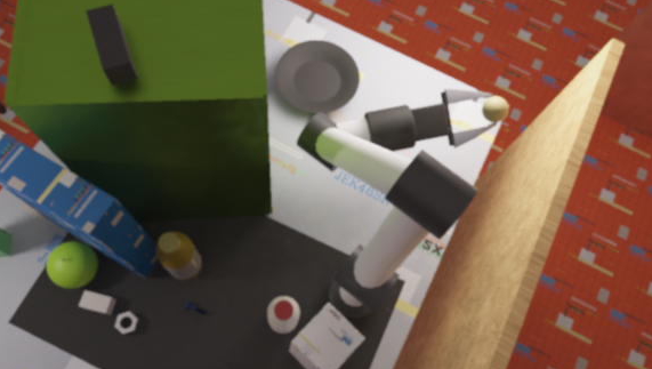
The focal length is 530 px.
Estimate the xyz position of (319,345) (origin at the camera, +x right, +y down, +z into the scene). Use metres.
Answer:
(-0.009, 0.213, 0.700)

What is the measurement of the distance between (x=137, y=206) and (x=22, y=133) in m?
1.25

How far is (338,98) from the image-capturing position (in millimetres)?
1063

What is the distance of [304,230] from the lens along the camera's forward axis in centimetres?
97.1

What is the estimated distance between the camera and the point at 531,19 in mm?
2204

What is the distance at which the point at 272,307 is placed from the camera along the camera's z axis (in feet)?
2.74

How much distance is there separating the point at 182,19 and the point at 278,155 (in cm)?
43.8

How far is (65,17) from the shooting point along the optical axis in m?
0.60

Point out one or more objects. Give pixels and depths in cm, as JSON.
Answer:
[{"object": "ball", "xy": [494, 110], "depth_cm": 87.1}, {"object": "bottle", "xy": [283, 314], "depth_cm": 81.1}]

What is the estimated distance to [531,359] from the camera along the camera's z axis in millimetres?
1717

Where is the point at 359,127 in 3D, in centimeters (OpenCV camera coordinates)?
(5.4, -9.2, 86.9)

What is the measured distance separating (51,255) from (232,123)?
0.44 m

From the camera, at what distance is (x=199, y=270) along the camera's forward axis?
918mm

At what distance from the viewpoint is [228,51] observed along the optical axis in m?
0.60
